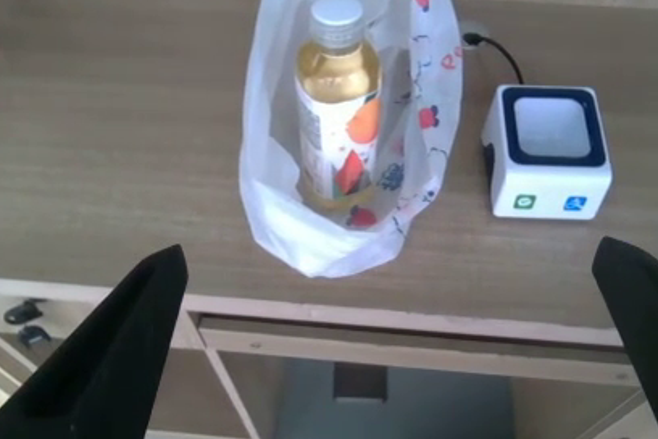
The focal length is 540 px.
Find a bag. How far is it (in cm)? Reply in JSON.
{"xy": [329, 246], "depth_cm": 39.8}
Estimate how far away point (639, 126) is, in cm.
57.3
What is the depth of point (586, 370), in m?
0.543
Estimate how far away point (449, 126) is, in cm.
47.3
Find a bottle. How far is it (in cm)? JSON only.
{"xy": [336, 60], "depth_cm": 38.7}
